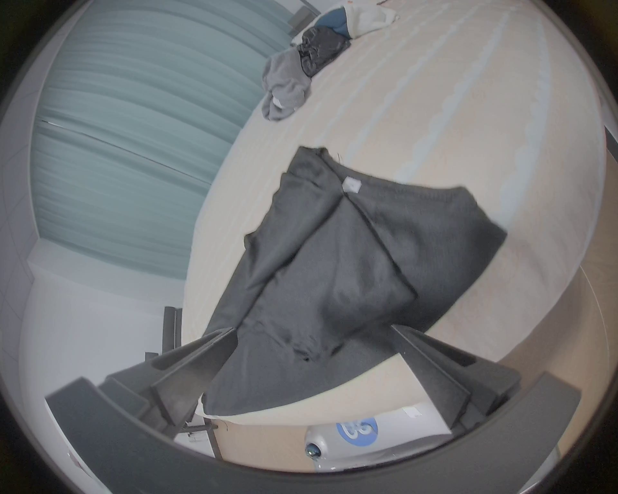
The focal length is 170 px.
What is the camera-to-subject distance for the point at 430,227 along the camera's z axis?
0.291 feet

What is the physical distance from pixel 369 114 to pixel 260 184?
9.77 inches

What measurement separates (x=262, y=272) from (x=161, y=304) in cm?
267.2

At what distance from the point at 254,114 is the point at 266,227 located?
1.055 m

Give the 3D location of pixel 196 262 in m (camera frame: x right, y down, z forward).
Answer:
(-0.557, 0.076, 0.729)

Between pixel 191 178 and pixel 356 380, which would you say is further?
pixel 191 178

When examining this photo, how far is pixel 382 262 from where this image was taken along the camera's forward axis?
0.109 meters

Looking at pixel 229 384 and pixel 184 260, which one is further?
pixel 184 260

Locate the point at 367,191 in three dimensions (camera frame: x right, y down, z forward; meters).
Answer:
(0.054, -0.052, 0.145)

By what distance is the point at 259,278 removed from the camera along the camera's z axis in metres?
0.211

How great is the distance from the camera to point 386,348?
90 mm

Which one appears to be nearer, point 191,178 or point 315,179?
point 315,179

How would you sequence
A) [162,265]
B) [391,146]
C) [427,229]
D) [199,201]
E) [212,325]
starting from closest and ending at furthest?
[427,229]
[391,146]
[212,325]
[199,201]
[162,265]

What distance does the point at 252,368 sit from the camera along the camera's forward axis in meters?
0.181

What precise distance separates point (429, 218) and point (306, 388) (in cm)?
16.5

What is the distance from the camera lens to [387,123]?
0.472 ft

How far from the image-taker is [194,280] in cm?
68.5

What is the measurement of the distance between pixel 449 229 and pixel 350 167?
12.4 centimetres

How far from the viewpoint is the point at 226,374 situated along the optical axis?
9.10 inches

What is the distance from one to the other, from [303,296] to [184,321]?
0.930 m

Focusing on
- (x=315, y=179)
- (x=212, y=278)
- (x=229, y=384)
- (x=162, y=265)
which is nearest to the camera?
(x=315, y=179)

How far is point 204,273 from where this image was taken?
52.7 cm

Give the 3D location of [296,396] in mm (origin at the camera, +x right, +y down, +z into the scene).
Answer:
(-12, 142, 126)
